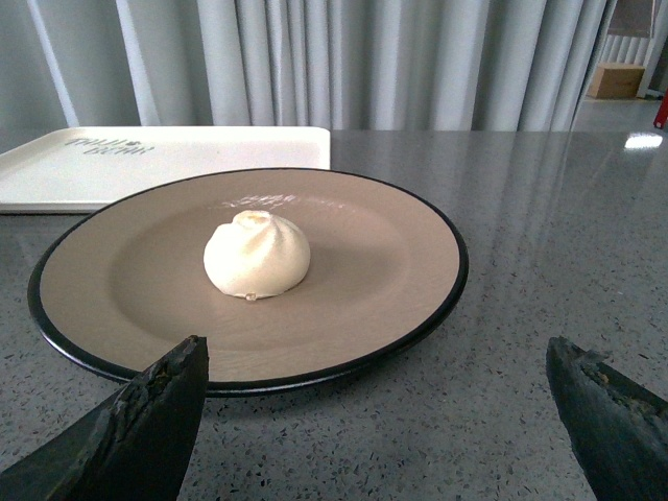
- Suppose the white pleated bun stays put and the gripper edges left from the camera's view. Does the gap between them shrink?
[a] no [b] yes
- [b]
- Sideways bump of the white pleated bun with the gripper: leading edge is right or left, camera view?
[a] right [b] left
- [b]
